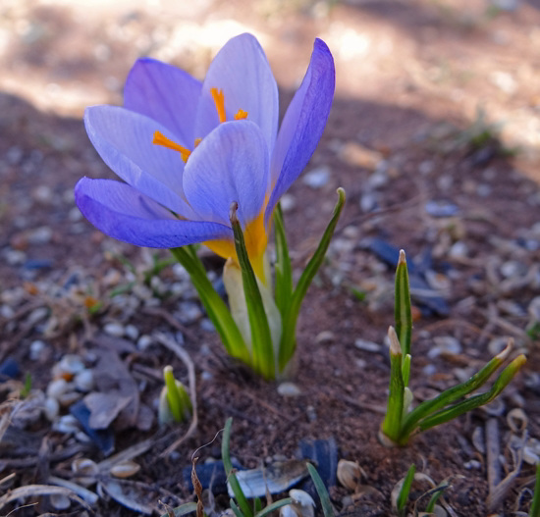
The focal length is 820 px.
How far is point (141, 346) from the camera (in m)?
0.21
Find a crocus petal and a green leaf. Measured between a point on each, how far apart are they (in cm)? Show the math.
Crocus petal: pixel (302, 124), depth ≈ 14.9 cm
Green leaf: pixel (304, 285), depth ≈ 17.3 cm
Gap across the image ≈ 3.0 cm
Depth gap = 17.3 − 14.9 = 2.4 cm
Total distance = √(gap across the image² + depth gap²) = √(3.0² + 2.4²) = 3.8 cm
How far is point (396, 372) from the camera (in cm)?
15.6
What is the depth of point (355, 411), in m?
0.19
